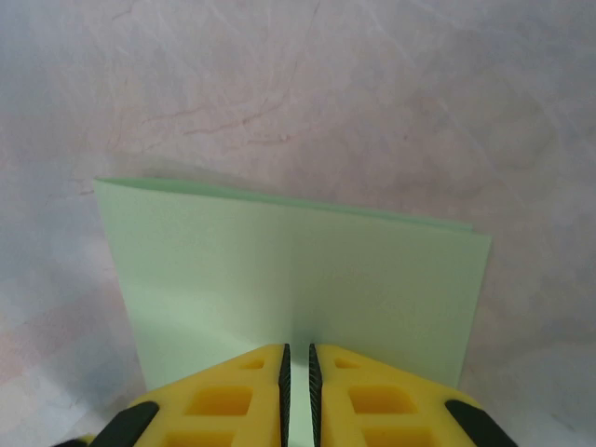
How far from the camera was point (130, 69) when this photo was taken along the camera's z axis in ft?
0.303

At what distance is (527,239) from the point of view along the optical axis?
63 millimetres

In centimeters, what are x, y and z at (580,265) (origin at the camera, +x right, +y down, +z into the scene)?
(4.8, 0.7, 6.1)

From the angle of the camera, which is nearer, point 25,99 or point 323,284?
point 323,284

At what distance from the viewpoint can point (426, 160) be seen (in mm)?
67

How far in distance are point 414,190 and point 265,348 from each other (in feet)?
0.160

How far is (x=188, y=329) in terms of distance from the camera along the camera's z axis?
111 mm

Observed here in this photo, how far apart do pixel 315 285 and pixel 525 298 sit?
4.1cm

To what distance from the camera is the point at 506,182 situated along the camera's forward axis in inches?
2.44

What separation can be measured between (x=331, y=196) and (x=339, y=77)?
0.024m

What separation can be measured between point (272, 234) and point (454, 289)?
40 mm

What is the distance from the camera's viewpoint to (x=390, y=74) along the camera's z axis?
2.56 inches

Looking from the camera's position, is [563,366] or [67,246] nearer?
[563,366]

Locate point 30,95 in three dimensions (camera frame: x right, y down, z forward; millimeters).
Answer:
(-84, -41, 115)

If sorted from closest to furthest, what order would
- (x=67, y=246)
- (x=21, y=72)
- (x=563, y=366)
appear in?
(x=563, y=366), (x=21, y=72), (x=67, y=246)

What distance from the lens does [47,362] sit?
0.177 m

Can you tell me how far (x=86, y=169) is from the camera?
114 millimetres
